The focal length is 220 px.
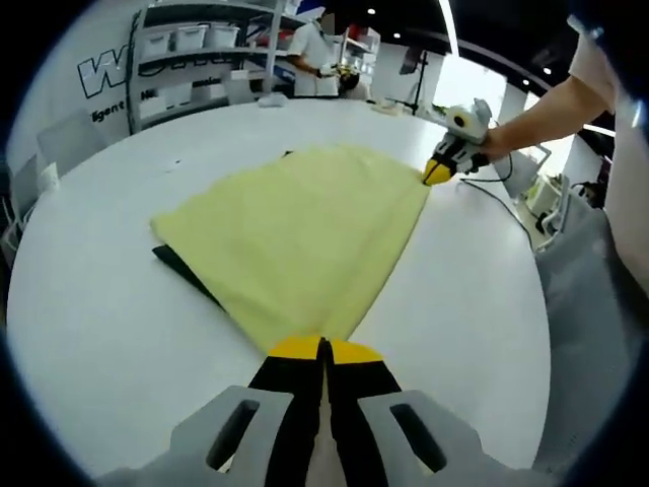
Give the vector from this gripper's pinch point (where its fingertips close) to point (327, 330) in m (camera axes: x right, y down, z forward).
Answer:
(0.001, 0.003, 0.003)

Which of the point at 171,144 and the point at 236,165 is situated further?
the point at 171,144

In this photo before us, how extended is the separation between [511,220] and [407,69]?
6.699ft

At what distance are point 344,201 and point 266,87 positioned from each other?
2530 mm

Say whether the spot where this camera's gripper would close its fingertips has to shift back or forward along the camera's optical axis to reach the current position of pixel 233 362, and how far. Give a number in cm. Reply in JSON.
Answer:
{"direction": "back", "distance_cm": 2.2}

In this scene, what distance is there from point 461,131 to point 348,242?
30.7 centimetres

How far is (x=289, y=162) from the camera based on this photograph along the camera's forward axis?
0.30m

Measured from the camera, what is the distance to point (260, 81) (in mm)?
2025

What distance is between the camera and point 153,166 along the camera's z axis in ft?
0.88

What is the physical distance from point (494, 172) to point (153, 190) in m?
0.97

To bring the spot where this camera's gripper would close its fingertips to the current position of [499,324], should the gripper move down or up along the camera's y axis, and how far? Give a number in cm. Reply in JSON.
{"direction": "down", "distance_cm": 2.4}

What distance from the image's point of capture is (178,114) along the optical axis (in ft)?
4.32

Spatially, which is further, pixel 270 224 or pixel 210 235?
pixel 270 224

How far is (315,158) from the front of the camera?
12.64 inches

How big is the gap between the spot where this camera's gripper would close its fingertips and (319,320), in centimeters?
0.8

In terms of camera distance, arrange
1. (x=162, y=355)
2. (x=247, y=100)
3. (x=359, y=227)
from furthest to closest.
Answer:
(x=247, y=100)
(x=359, y=227)
(x=162, y=355)

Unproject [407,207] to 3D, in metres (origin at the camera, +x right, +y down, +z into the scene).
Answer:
(0.098, -0.045, 0.256)

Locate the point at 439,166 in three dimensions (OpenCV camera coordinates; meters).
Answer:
(0.189, -0.131, 0.318)

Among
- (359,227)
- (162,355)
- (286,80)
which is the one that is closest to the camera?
(162,355)

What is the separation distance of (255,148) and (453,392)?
0.42m

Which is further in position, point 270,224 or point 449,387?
point 270,224

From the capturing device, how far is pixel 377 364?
7.8cm

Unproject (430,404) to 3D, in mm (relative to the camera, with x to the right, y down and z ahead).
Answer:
(32, 51, 49)

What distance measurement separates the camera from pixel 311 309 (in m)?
0.14

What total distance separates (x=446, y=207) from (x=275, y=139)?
1.127ft

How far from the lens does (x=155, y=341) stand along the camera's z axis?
0.312ft

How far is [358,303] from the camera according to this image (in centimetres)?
14.5
